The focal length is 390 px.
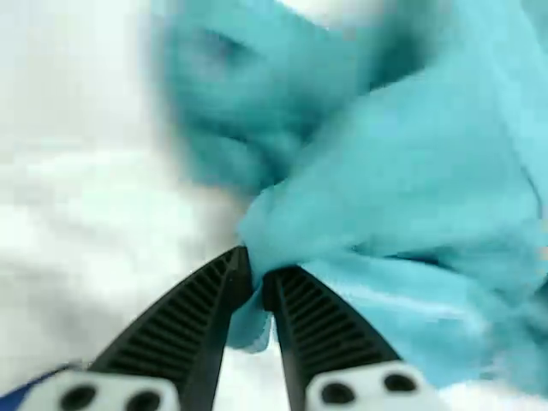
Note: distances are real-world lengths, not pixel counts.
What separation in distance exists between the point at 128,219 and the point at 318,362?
17.4 cm

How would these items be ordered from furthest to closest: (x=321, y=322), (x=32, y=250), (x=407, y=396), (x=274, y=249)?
(x=32, y=250) > (x=274, y=249) > (x=321, y=322) > (x=407, y=396)

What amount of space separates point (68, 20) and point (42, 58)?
2.7 centimetres

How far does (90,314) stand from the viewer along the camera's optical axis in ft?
0.735

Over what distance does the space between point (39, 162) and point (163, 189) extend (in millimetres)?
79

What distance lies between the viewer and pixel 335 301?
103 mm

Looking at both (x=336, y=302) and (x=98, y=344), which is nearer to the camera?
(x=336, y=302)

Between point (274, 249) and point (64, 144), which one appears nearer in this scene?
point (274, 249)

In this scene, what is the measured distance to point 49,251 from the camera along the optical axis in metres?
0.219

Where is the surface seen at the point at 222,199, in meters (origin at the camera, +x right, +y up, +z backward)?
(-0.030, 0.004, -0.225)

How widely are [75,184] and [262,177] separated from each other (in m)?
0.115

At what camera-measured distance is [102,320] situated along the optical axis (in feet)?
0.740

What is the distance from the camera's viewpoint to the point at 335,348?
87 millimetres

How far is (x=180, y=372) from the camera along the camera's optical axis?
8.0 cm

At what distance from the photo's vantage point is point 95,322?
225mm

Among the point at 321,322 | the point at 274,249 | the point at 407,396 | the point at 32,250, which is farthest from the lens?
the point at 32,250

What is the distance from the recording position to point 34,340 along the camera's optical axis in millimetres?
213

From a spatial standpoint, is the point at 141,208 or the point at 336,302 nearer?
the point at 336,302

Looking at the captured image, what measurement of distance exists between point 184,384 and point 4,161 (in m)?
0.227

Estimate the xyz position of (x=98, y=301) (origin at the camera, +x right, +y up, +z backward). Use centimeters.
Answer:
(-10.1, -5.6, -22.5)

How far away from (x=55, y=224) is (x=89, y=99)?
0.246 ft

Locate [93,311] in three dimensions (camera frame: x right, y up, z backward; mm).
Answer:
(-104, -61, -225)

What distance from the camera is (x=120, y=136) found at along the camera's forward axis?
0.747 feet
